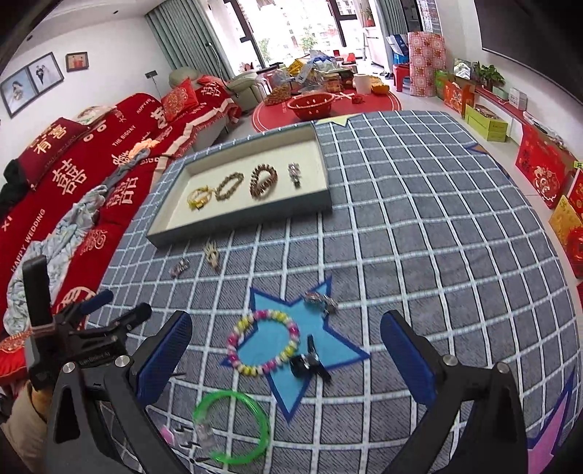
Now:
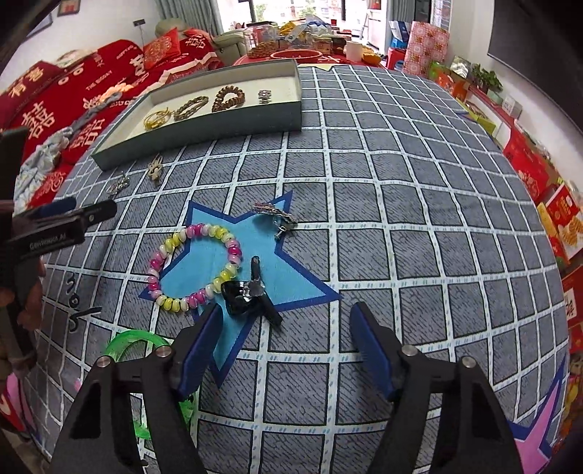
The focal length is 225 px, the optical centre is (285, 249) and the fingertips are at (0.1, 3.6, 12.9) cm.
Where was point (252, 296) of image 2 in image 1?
[310, 364]
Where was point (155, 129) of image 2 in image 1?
[204, 216]
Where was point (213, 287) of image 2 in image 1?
[281, 357]
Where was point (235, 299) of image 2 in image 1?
[298, 366]
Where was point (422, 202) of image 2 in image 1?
[434, 268]
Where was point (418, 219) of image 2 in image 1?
[431, 285]
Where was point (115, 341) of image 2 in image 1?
[205, 398]
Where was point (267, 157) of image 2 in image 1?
[308, 244]
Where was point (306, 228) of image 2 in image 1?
[344, 307]
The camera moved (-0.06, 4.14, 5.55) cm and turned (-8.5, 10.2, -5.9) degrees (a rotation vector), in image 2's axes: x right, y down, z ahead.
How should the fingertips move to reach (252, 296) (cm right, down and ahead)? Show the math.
Match in image 1: (310, 364)
Lens distortion: too large to triangulate
Estimated depth ≈ 11.8 cm
Right of the camera = (x − centre x) × depth ÷ focal length = (252 − 285) × 11.8 ÷ 225 = -1.7 cm
Down from the camera = (y − centre y) × depth ÷ focal length = (296 − 249) × 11.8 ÷ 225 = 2.5 cm
Offset = (right, down, depth) − fingertips = (-1.7, 2.5, 11.8) − (0.1, 3.6, 12.9) = (-1.8, -1.1, -1.1) cm
Between the fingers? maybe
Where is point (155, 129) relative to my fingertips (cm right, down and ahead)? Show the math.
Match in image 1: (204, 216)
Lens distortion: too large to triangulate
Estimated depth ≈ 19.5 cm
Right of the camera ≈ -14.6 cm
Down from the camera ≈ -13.4 cm
Offset = (right, down, depth) − fingertips = (-14.6, -13.4, 19.5) − (0.1, 3.6, 12.9) = (-14.7, -17.0, 6.6) cm
Between the fingers? no
